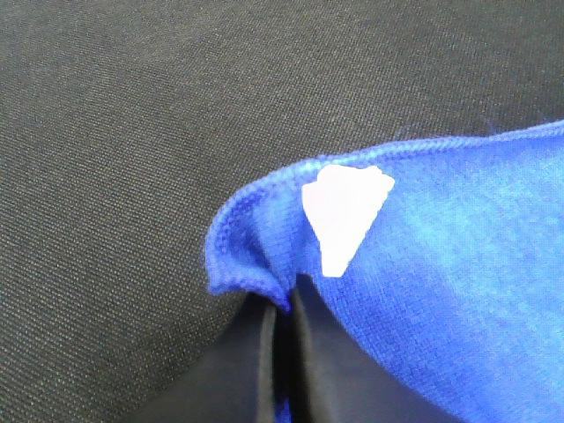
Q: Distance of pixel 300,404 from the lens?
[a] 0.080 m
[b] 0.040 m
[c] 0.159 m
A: a
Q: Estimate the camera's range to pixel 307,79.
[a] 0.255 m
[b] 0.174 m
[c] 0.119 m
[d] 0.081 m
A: a
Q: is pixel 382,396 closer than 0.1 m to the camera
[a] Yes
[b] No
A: a
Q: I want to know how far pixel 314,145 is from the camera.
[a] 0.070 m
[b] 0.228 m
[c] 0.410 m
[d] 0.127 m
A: b
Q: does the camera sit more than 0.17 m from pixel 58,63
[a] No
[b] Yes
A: b
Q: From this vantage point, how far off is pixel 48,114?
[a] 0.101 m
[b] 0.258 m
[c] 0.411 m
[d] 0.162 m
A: b
